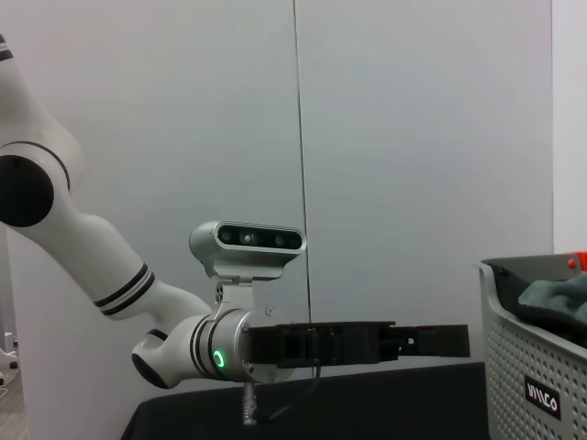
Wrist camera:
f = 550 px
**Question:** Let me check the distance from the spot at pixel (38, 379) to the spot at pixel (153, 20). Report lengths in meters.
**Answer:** 0.542 m

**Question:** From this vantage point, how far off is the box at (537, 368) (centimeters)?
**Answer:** 44.1 cm

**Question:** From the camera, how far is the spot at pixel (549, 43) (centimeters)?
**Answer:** 85.5 cm

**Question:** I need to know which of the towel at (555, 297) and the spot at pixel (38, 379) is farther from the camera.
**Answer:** the spot at pixel (38, 379)

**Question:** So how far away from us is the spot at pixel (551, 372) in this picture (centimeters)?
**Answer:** 41.9 cm

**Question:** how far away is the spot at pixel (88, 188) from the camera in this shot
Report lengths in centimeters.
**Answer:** 80.8 cm

